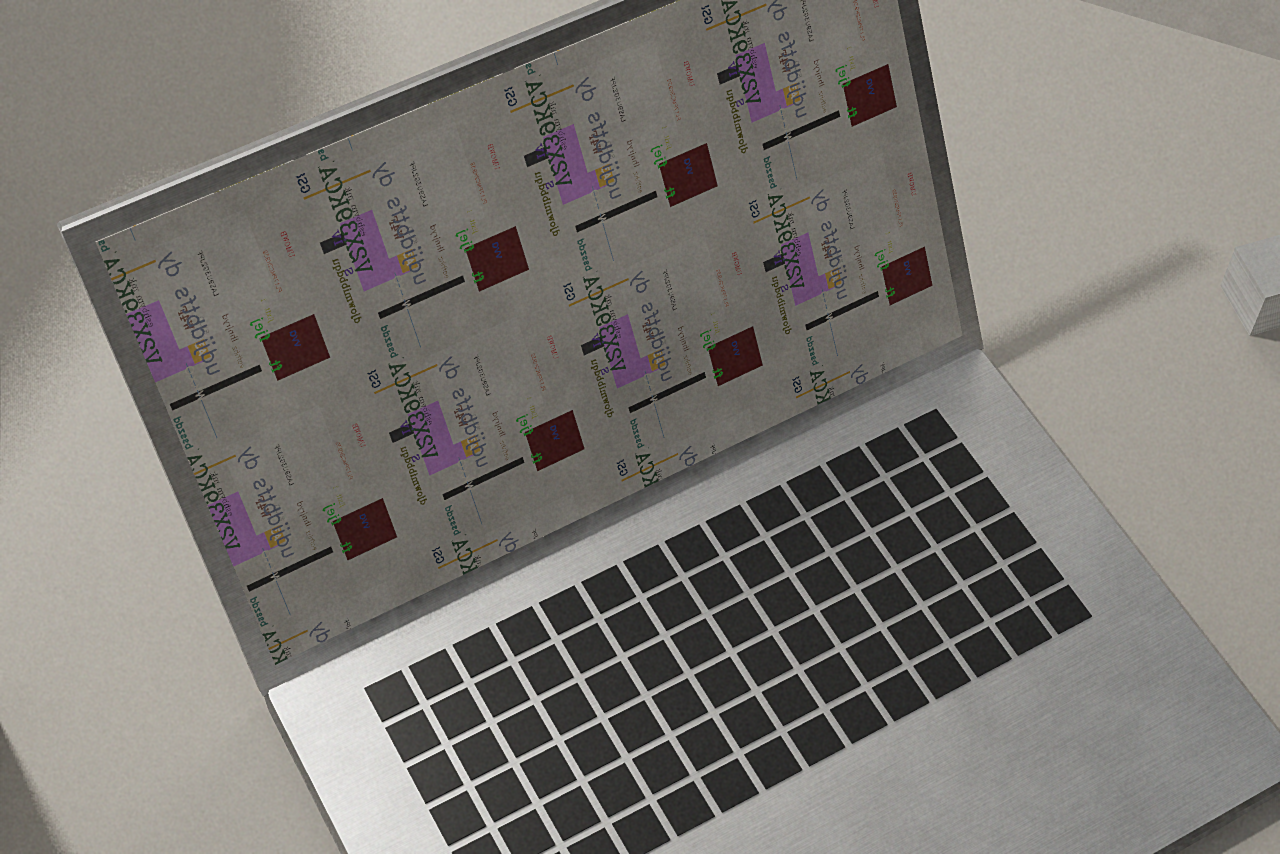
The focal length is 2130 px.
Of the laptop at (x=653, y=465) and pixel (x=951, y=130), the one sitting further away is pixel (x=951, y=130).
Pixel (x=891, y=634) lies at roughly 83 centimeters from the camera.
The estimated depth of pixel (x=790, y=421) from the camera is 88 centimeters.
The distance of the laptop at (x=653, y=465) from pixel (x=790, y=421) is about 6 centimeters.
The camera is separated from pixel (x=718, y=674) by 82 centimeters.
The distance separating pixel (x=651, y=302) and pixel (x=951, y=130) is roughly 23 centimeters.
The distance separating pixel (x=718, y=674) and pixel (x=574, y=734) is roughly 6 centimeters.
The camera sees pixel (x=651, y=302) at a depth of 82 centimeters.
